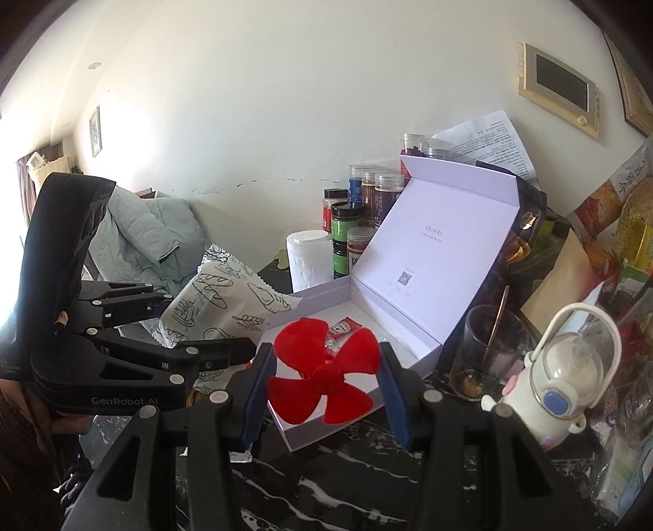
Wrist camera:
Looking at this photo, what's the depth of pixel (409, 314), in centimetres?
roughly 34.8 cm
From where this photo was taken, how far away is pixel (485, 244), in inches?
roughly 11.5 in
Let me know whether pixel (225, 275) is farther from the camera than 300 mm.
no
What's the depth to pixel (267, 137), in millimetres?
roughly 635 mm
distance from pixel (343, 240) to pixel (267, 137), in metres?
roughly 0.409 m
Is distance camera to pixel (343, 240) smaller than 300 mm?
no
